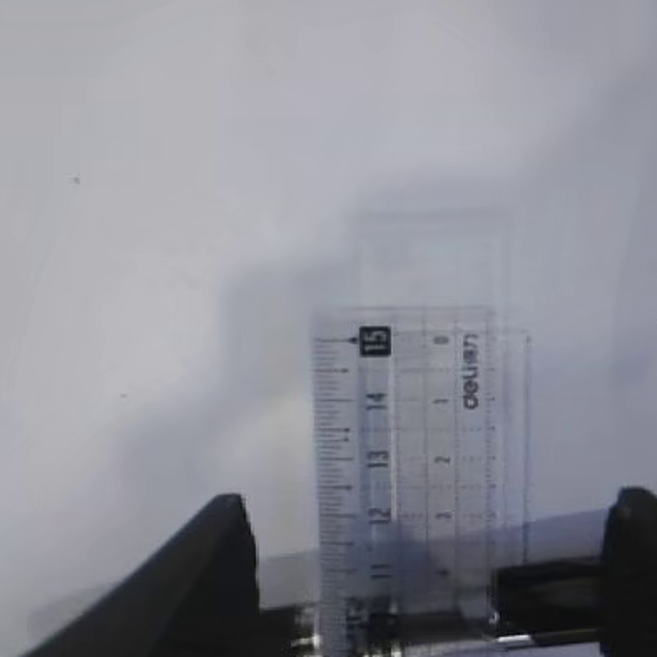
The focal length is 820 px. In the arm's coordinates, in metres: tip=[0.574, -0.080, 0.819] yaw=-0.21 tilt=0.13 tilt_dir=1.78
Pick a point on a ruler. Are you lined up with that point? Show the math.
Ruler: pixel (415, 387)
Going straight down, the gripper lands at: (427, 443)
Offset right in the picture ≈ -0.002 m
Offset up in the picture ≈ 0.010 m
Picture right, in the arm's axes = (cos(yaw), sin(yaw)) = (cos(-0.21), sin(-0.21)) = (0.978, -0.208)
Picture up, in the arm's axes = (-sin(yaw), cos(yaw)) = (0.208, 0.978)
Move = offset right * picture right + offset up * picture up = -0.002 * (0.978, -0.208) + 0.010 * (0.208, 0.978) = (0.000, 0.010) m
Goal = tip + move = (0.574, -0.080) + (0.000, 0.010) = (0.574, -0.070) m
Distance to move = sqrt(0.000^2 + 0.010^2) = 0.010 m
Lined up (within 0.02 m)? 0.010 < 0.02, so yes
